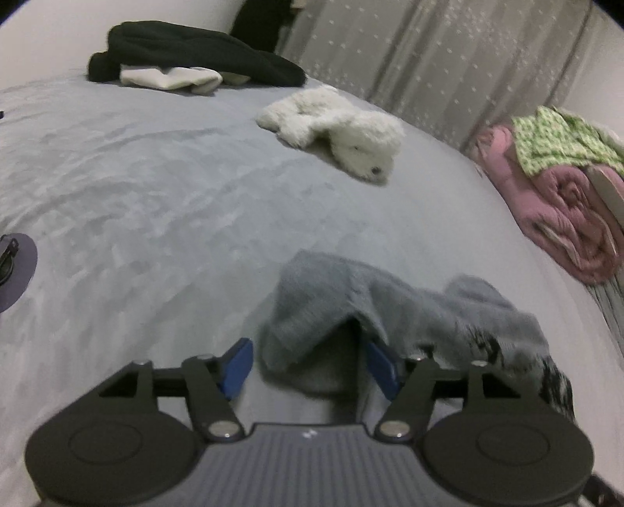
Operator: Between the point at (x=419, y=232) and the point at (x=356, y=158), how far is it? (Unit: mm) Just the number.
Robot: 159
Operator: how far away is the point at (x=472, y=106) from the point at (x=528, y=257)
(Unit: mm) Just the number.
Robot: 1782
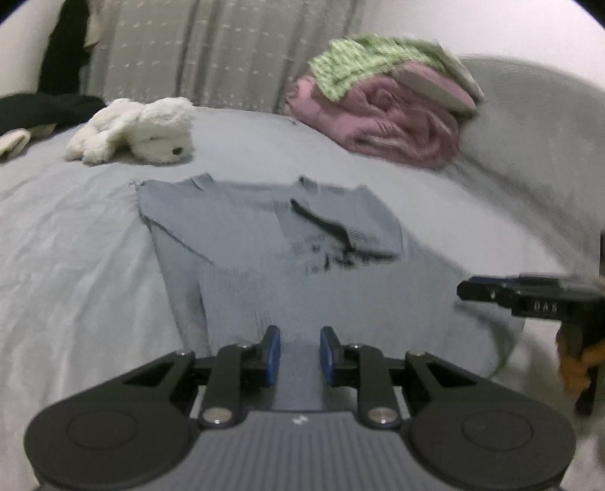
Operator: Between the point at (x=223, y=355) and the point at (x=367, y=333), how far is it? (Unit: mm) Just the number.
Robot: 126
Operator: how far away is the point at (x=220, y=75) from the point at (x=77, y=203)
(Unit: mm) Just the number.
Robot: 2078
